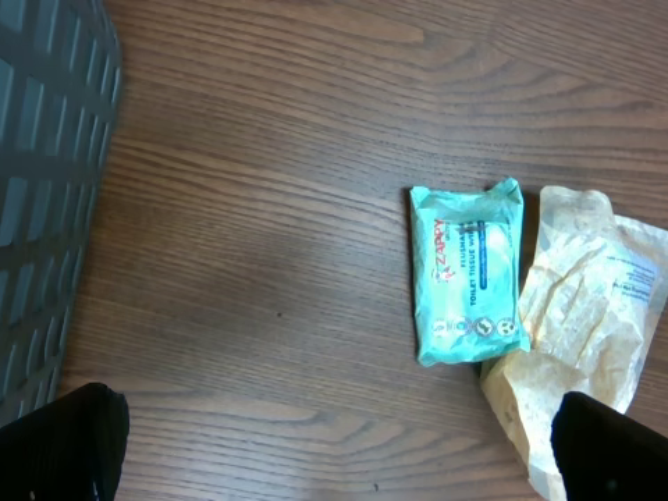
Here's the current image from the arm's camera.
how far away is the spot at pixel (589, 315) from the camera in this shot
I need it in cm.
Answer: 30.7 cm
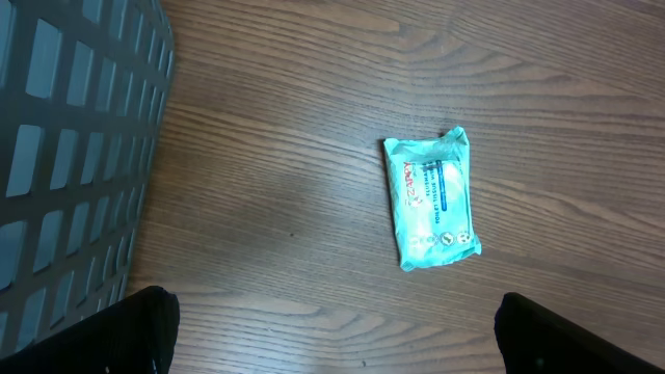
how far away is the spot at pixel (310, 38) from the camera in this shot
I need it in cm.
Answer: 31.0 cm
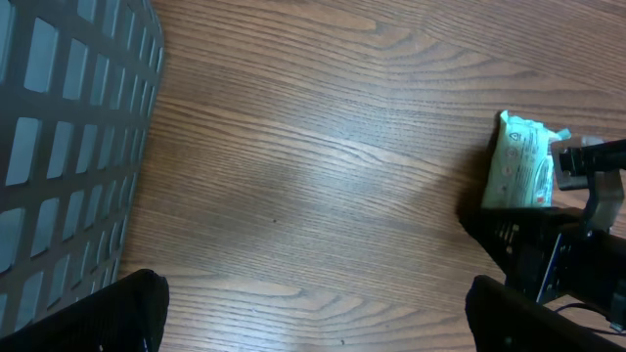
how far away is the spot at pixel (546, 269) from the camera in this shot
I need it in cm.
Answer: 23.5 cm
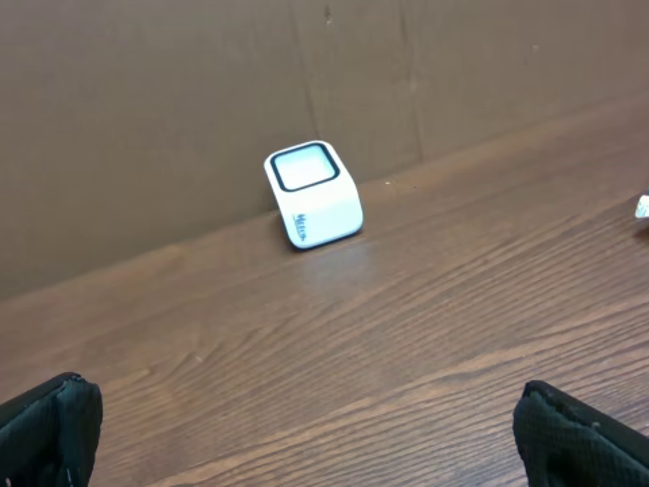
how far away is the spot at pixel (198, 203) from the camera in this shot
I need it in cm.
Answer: 61.1 cm
